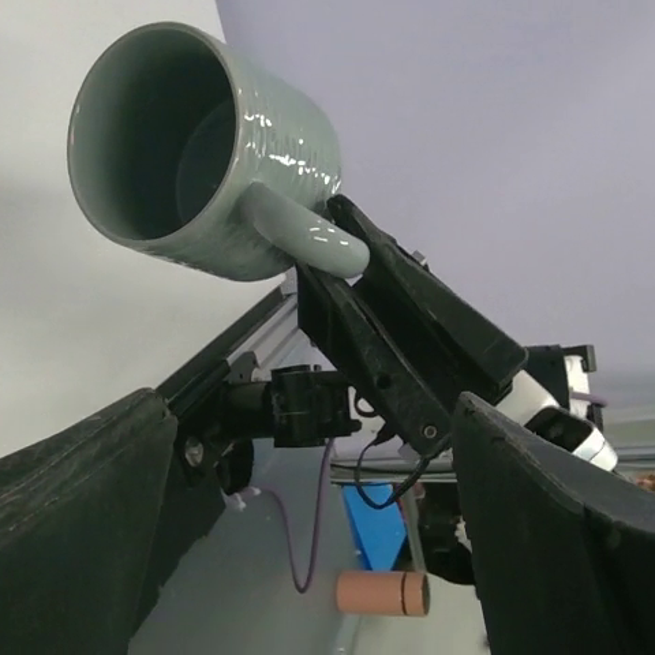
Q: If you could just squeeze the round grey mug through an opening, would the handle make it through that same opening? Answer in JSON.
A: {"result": "yes"}
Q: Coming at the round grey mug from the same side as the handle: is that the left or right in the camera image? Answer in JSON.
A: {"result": "right"}
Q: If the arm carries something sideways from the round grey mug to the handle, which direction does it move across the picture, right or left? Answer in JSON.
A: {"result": "right"}
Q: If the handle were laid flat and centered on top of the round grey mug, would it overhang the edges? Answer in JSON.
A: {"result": "no"}
